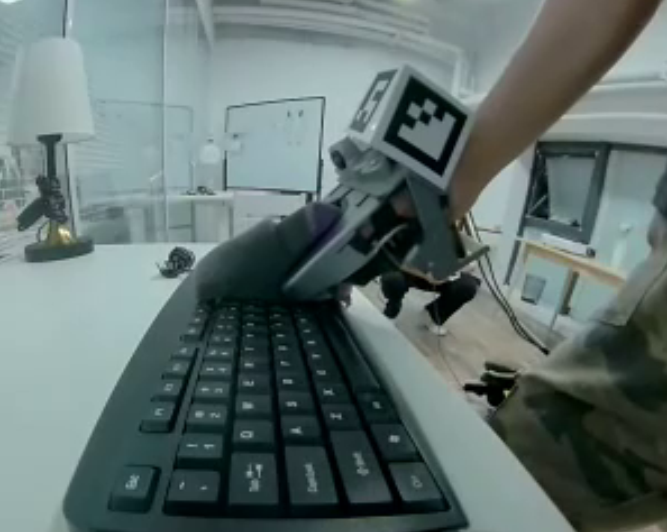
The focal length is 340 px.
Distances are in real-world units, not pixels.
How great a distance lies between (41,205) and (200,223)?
1.944m

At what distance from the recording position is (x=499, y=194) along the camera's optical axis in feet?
12.384

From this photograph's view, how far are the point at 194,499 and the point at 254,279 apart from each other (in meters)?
0.193

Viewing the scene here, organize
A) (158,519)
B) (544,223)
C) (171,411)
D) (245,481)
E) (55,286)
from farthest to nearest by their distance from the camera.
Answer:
(544,223), (55,286), (171,411), (245,481), (158,519)

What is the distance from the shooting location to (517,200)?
3.622 metres

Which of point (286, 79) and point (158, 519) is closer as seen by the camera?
point (158, 519)

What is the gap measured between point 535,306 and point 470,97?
8.175 ft

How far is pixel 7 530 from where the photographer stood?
0.199ft

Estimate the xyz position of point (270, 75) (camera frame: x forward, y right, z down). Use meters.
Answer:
(3.700, -0.617, -2.116)

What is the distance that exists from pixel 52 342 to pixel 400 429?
258 millimetres

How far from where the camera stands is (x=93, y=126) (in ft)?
1.748

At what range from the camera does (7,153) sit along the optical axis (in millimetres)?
535

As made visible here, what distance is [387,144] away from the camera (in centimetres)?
23.3

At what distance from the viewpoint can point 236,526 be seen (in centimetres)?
7.4

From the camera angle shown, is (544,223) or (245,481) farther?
(544,223)

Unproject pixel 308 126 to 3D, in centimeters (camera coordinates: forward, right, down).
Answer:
(319.1, -20.1, -127.8)

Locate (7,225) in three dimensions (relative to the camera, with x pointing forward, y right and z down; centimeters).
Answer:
(53.7, -64.8, -13.6)

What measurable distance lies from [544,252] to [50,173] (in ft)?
9.732

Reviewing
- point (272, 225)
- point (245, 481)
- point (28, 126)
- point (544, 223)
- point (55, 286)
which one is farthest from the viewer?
point (544, 223)

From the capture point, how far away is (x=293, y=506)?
0.084 metres

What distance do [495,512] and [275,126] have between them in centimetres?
355.5

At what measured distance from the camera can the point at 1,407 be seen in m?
0.124
